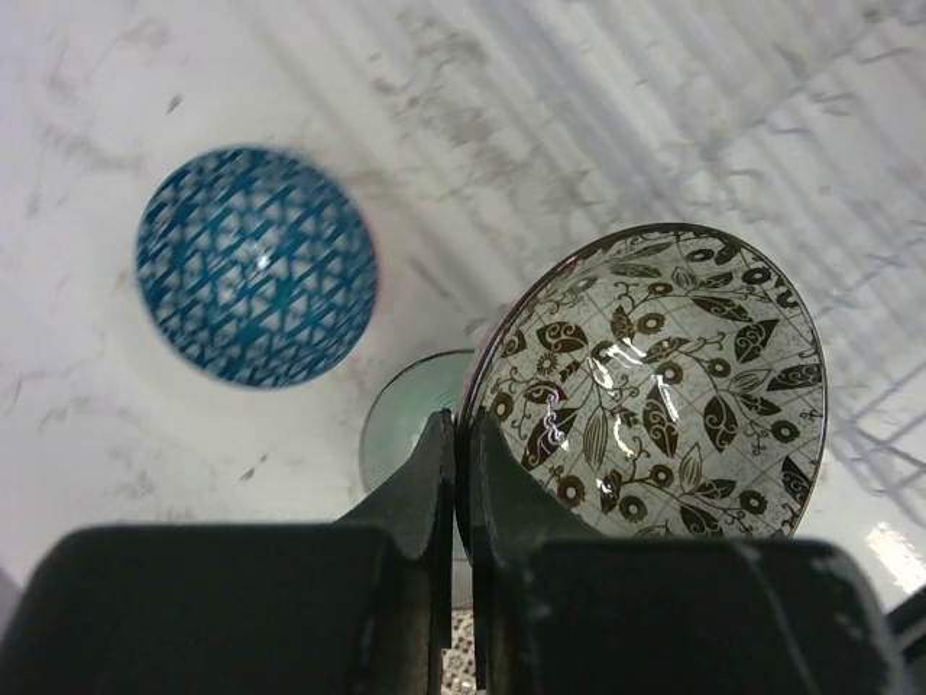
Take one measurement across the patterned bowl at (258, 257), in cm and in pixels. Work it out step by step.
Physical size ≈ 11.5 cm
Edges: (256, 148), (256, 385)
Size in the image = 385 − 148 = 237 px
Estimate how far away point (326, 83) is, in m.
0.340
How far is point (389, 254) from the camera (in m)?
0.348
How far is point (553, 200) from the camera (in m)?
0.342
